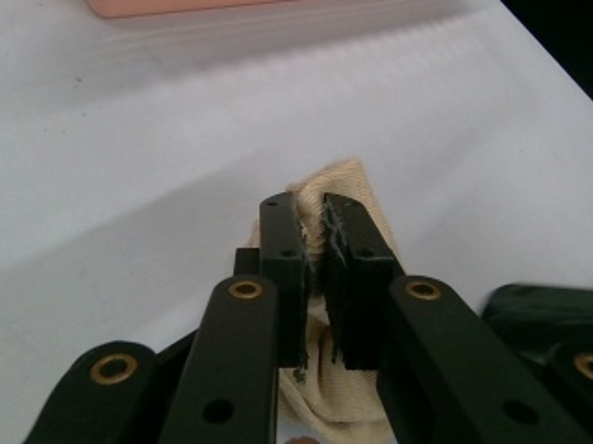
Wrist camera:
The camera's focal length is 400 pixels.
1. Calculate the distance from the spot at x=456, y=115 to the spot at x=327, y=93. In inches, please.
3.7
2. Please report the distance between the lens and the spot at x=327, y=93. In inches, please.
7.8
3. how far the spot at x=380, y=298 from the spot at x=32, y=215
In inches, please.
3.9
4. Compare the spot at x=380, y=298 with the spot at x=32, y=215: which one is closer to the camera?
spot at x=380, y=298
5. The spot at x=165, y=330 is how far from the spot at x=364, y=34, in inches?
7.8
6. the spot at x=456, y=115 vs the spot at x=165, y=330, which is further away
spot at x=456, y=115
